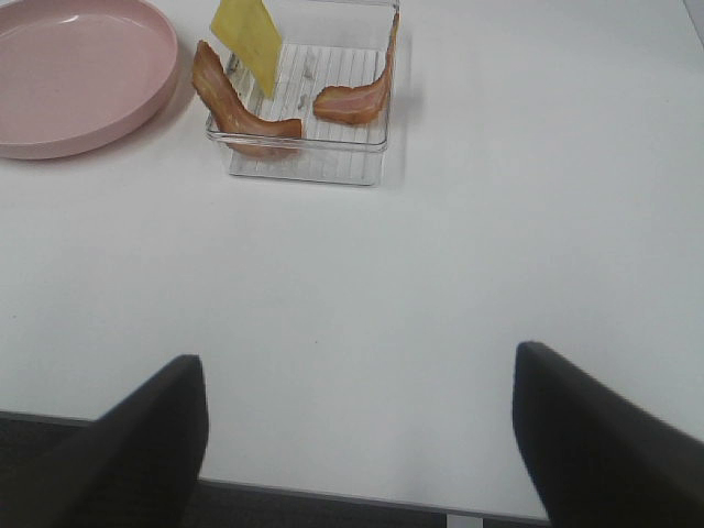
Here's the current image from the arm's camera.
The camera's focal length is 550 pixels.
Operator: Give the depth of the cheese at (248, 37) relative to the camera. [centimeters]
Robot: 45.4 cm
Operator: What's the 3D distance point (572, 298) to the cheese at (248, 37) in centimeters?
Robot: 32.2 cm
Operator: Find the depth of point (217, 353). [centimeters]
Robot: 35.0 cm
Operator: Work out which of point (572, 298) and point (553, 389) is closer to the camera.
Robot: point (553, 389)
